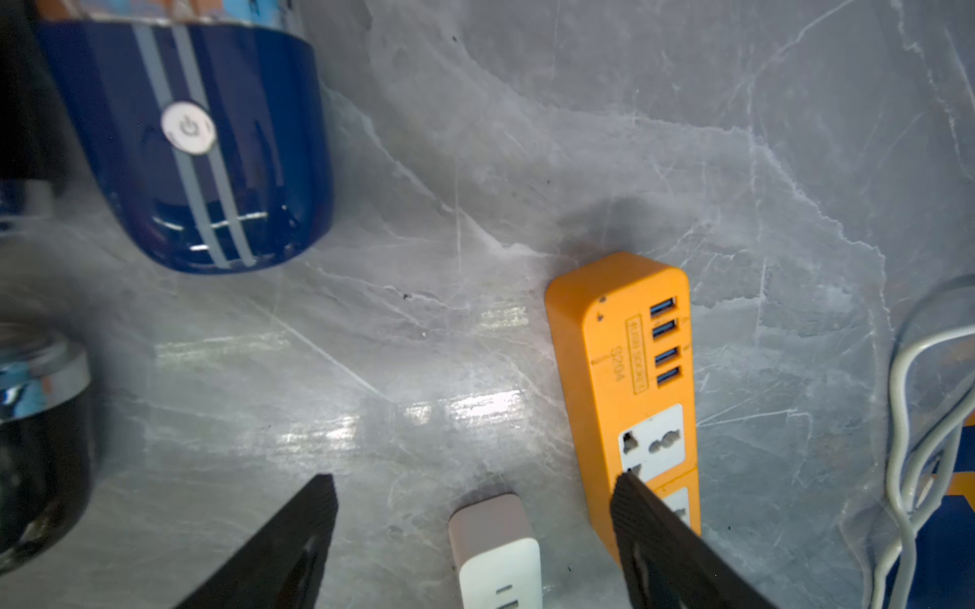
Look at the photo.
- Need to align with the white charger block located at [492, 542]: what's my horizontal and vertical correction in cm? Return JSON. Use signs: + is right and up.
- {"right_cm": 0.7, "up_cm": -7.8}
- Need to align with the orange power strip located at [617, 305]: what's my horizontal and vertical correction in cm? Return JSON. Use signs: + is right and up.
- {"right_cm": 5.4, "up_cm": 2.7}
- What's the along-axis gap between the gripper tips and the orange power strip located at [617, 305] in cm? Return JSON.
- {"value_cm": 5.3}
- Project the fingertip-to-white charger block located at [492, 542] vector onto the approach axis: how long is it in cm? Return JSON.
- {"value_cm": 3.2}
